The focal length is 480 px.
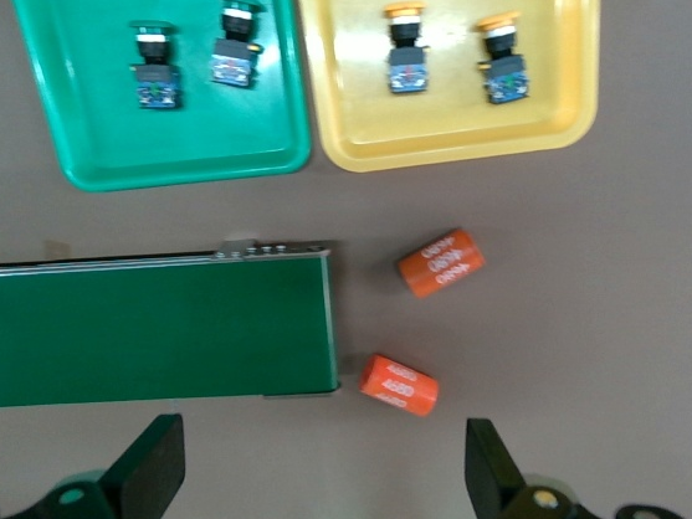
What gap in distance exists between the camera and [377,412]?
59.9 cm

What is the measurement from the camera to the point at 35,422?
0.618 m

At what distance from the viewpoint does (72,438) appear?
62.5 centimetres

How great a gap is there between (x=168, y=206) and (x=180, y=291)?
10.2cm

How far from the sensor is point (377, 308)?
55.3cm

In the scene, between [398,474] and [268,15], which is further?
[398,474]

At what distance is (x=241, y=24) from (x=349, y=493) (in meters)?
0.574

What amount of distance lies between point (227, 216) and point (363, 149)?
0.535 feet

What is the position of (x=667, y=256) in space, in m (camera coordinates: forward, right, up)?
(0.519, 0.358, 0.003)

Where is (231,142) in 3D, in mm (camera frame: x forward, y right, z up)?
(496, -117, 121)

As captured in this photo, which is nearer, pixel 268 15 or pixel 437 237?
pixel 268 15

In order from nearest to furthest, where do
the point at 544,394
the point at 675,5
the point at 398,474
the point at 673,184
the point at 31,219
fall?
1. the point at 675,5
2. the point at 673,184
3. the point at 31,219
4. the point at 544,394
5. the point at 398,474

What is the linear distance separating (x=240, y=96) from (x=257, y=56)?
0.042 metres

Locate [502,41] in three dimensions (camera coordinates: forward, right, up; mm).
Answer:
(433, 144, 200)

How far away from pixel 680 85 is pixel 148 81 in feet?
1.699

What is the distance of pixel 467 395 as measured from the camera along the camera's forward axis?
1.925 feet

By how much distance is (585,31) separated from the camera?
16.90 inches

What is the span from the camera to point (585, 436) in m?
0.600

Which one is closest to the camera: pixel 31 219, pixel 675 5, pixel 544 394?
pixel 675 5

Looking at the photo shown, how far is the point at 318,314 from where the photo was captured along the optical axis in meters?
0.486

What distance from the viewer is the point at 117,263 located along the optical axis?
48.1 cm

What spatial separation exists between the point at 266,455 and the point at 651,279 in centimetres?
51.2
